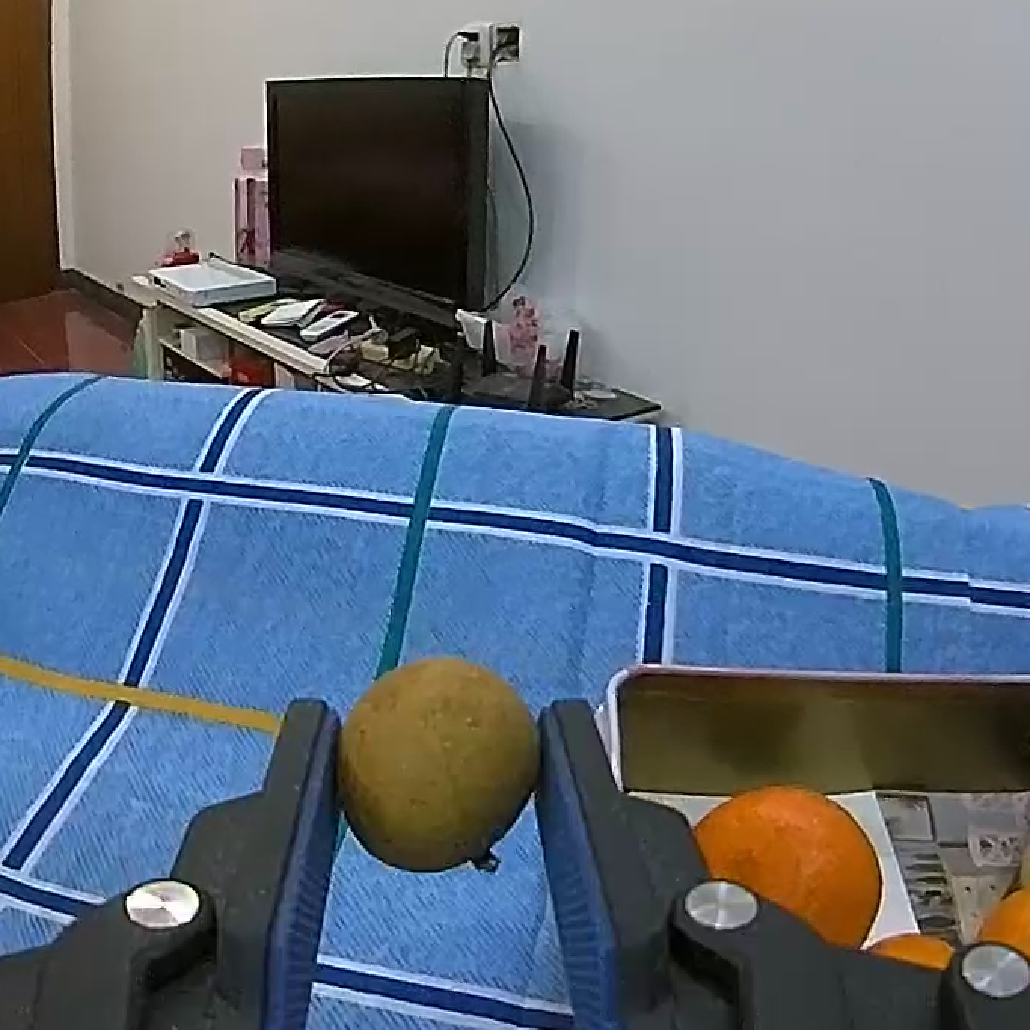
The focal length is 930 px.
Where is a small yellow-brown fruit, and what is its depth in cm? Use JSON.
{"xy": [439, 741], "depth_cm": 10.7}
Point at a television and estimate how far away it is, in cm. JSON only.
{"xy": [373, 162], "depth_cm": 185.4}
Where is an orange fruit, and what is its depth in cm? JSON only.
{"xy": [783, 843], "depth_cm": 17.0}
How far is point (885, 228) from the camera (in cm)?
117.1
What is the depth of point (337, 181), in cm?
196.8
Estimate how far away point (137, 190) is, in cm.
335.3
